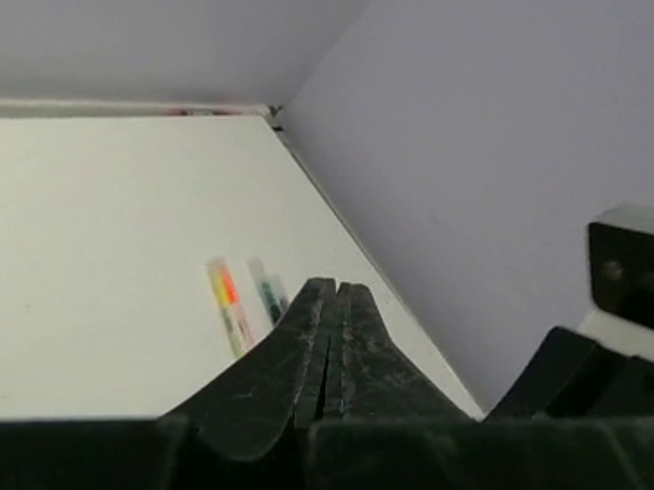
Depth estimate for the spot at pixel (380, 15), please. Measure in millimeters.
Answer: About 841 millimeters from the camera.
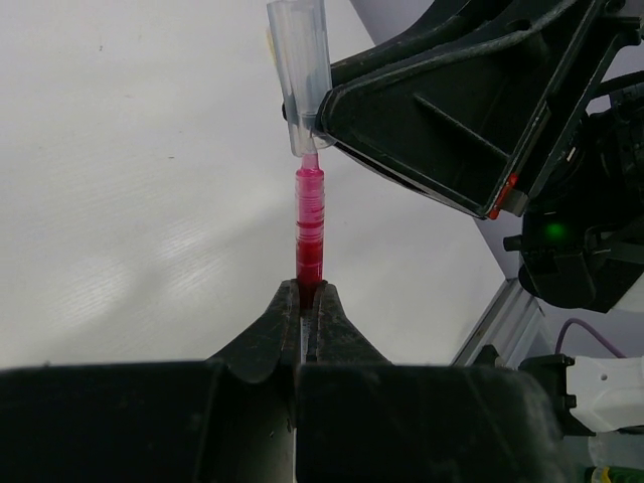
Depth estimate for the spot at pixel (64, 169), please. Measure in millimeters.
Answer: About 313 millimeters from the camera.
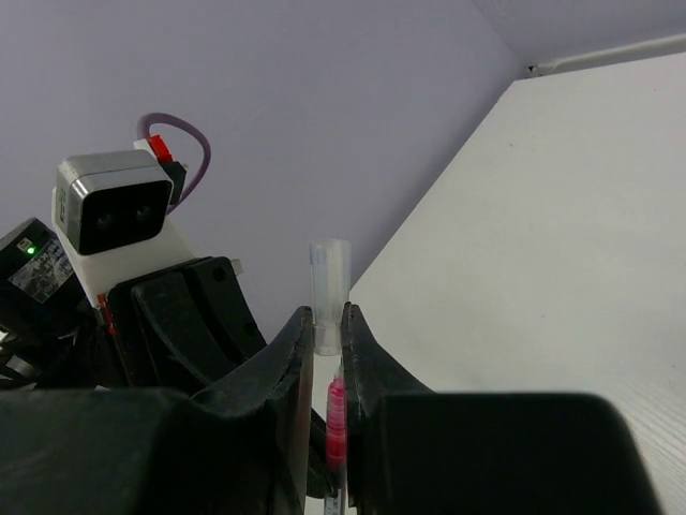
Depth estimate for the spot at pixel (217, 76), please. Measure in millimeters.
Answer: About 636 millimeters from the camera.
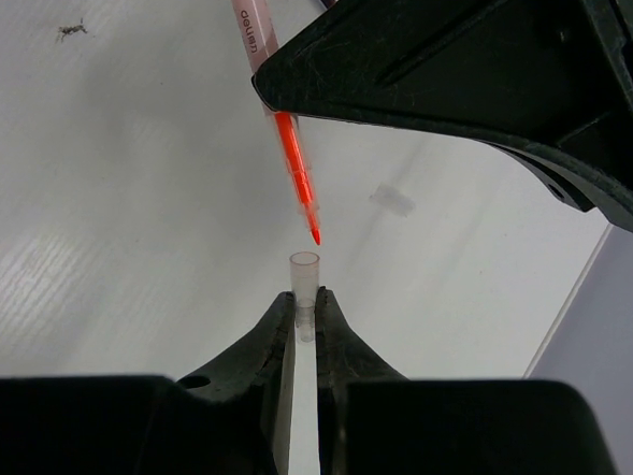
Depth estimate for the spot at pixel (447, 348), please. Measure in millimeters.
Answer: About 464 millimeters from the camera.
